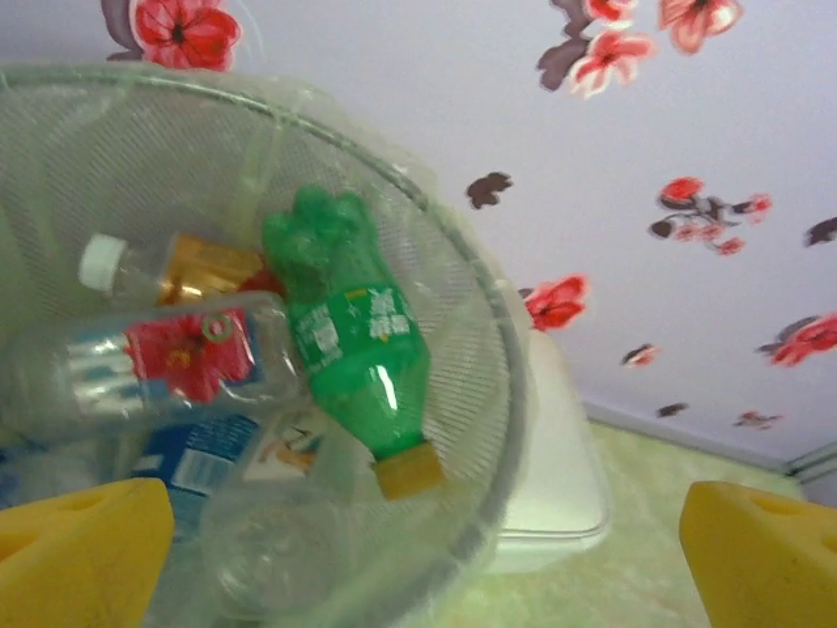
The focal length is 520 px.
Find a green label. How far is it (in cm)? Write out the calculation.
Location: (356, 321)
Opposite edges: (298, 343), (408, 307)
Apparent span = √((408 - 298)² + (343 - 307)²) = 116 px
Actual span ≈ 5.5 cm
Distance from the camera = focal length · actual span / apparent span = 520 · 5.5 / 116 = 24.7 cm
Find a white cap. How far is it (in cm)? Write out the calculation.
Location: (100, 258)
Opposite edges: (91, 288), (110, 235)
Apparent span = √((110 - 91)² + (288 - 235)²) = 56 px
Actual span ≈ 3.1 cm
Distance from the camera = focal length · actual span / apparent span = 520 · 3.1 / 56 = 28.8 cm
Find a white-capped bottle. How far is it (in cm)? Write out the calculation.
Location: (111, 373)
Opposite edges: (133, 312), (152, 428)
Apparent span = √((152 - 133)² + (428 - 312)²) = 118 px
Actual span ≈ 5.3 cm
Distance from the camera = focal length · actual span / apparent span = 520 · 5.3 / 118 = 23.4 cm
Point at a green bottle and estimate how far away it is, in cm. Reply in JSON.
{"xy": [361, 346], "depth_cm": 23.1}
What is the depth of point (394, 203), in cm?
28.5
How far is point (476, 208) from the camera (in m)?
0.468
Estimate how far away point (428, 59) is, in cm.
37.0
